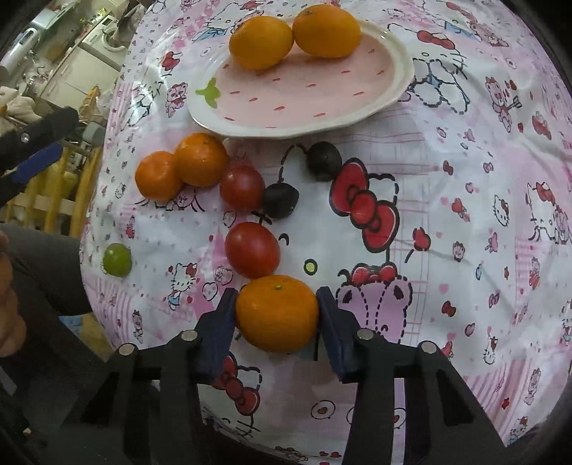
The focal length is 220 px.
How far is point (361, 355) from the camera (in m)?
0.07
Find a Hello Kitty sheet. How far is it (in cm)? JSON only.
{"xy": [463, 247], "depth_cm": 8.9}
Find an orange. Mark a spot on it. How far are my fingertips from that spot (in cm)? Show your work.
Where the fingertips would meet: at (279, 299), depth ≈ 12.9 cm
Orange: at (277, 309), depth ≈ 9.6 cm
Forward = object depth - fingertip depth = 9.6 - 12.9 = -3.3 cm
Right of the fingertips ≈ -0.1 cm
Down from the fingertips ≈ -0.4 cm
Total distance = √(forward² + right² + down²) = √((-3.3)² + (-0.1)² + (-0.4)²) = 3.3 cm
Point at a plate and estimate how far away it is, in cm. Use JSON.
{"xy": [308, 94], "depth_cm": 15.1}
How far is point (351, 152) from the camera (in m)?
0.13
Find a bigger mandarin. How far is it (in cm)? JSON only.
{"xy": [201, 155], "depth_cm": 14.0}
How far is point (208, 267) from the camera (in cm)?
14.9
